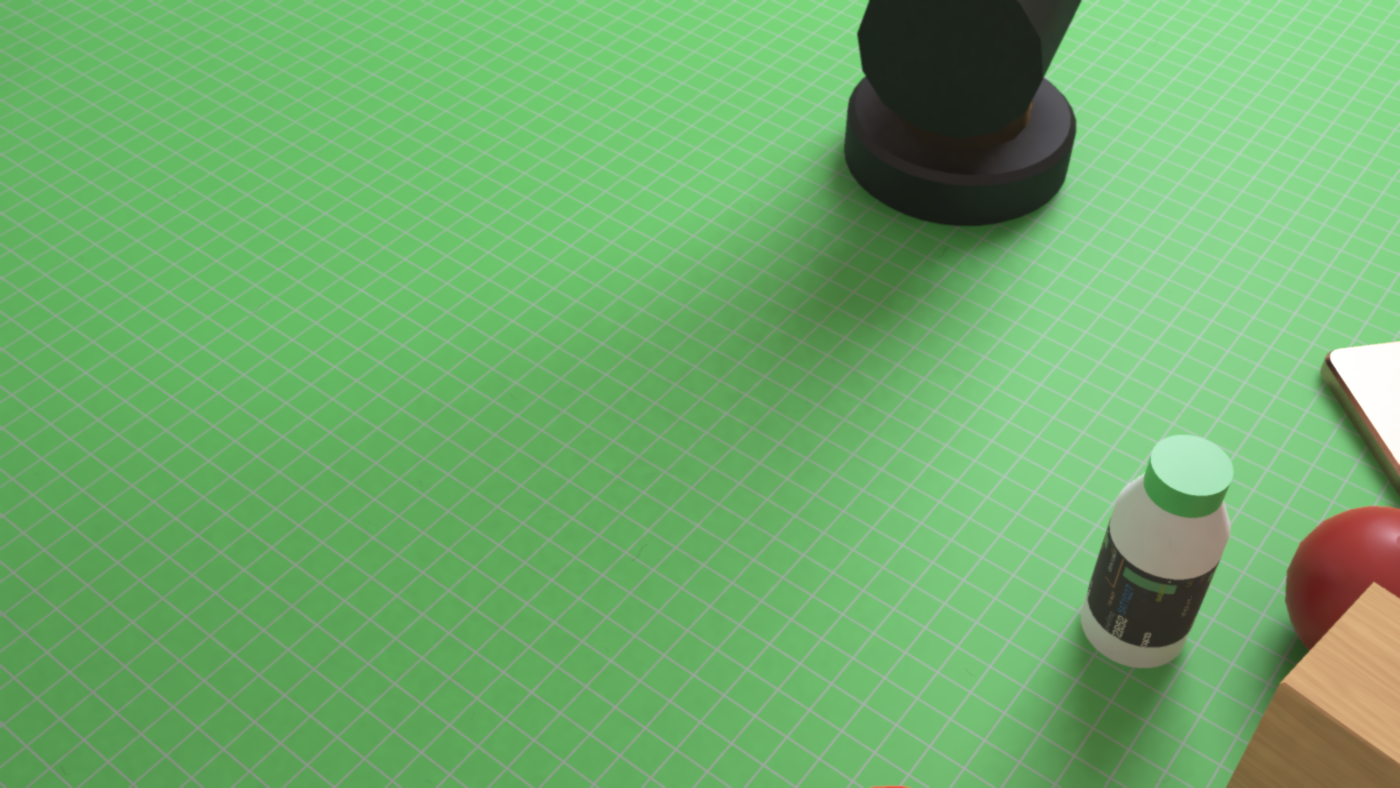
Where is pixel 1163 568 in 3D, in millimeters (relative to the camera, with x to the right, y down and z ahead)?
(176, 66, 556)

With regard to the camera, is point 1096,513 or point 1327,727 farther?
point 1096,513

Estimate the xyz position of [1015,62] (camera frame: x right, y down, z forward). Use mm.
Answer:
(156, -164, 722)

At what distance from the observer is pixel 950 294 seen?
762mm

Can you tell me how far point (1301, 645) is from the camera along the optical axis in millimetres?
611

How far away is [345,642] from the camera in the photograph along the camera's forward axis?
0.612 meters

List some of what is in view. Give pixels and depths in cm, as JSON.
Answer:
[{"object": "bottle", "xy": [1159, 554], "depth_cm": 55.3}]

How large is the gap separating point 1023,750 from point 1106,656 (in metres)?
0.060

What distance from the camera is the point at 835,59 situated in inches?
35.91

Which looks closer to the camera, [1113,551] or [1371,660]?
[1371,660]

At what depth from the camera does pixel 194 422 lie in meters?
0.699

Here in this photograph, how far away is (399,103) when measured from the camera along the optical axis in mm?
880

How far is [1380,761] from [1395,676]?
0.034 meters

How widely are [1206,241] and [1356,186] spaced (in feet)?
0.351

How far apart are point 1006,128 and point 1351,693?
1.261 ft

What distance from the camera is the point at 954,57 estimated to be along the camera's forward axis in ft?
2.409

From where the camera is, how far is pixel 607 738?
0.581 metres

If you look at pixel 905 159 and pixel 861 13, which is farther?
pixel 861 13
